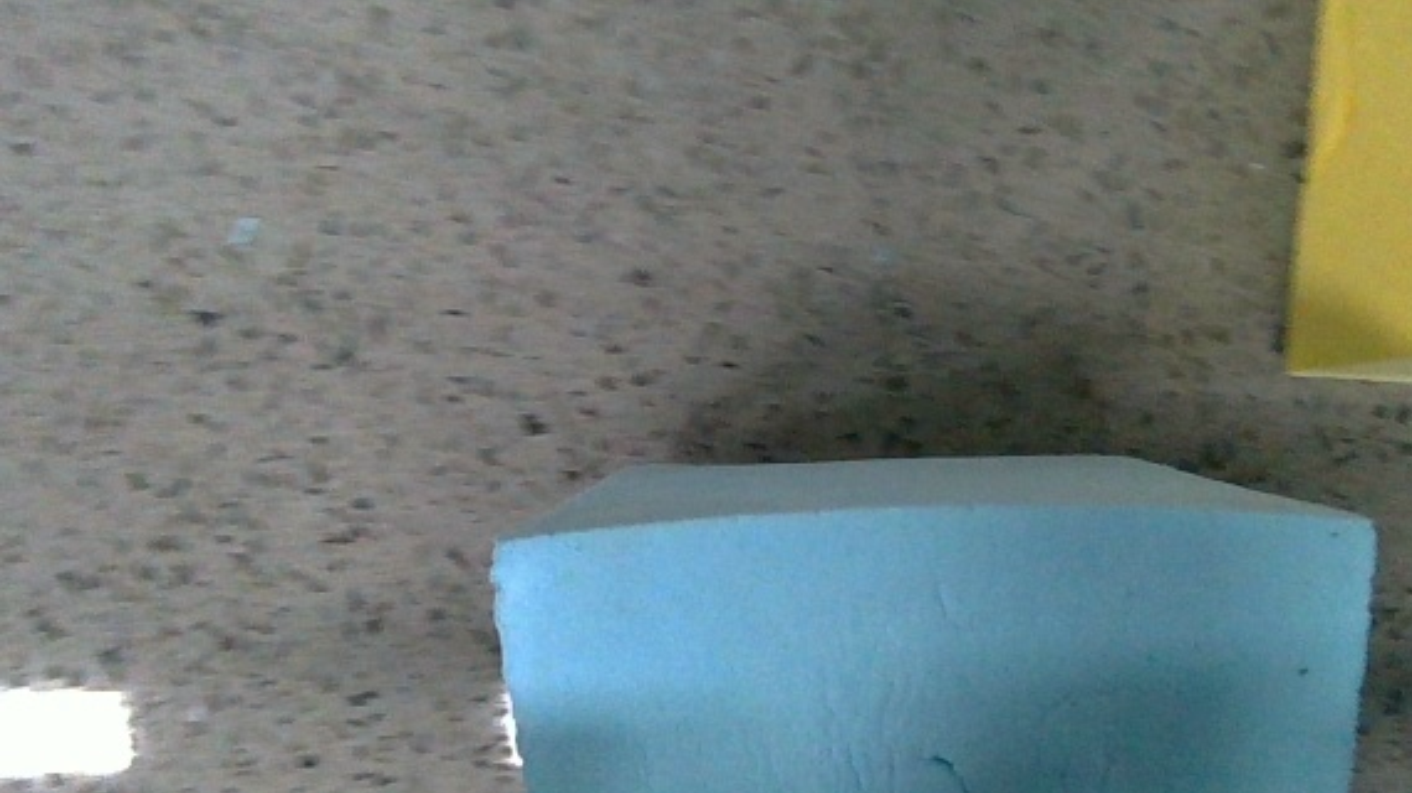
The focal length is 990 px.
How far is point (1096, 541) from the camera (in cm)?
6.5
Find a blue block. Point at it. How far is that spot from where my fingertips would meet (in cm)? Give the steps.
Where the fingertips would meet: at (871, 746), depth ≈ 10.0 cm
Blue block: at (937, 766), depth ≈ 6.7 cm
Forward = object depth - fingertip depth = 6.7 - 10.0 = -3.3 cm
Right of the fingertips ≈ 0.2 cm
Down from the fingertips ≈ -0.6 cm
Distance = sqrt(forward^2 + right^2 + down^2) = sqrt((-3.3)^2 + 0.2^2 + (-0.6)^2) = 3.4 cm
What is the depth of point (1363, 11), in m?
0.107
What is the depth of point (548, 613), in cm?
6.6
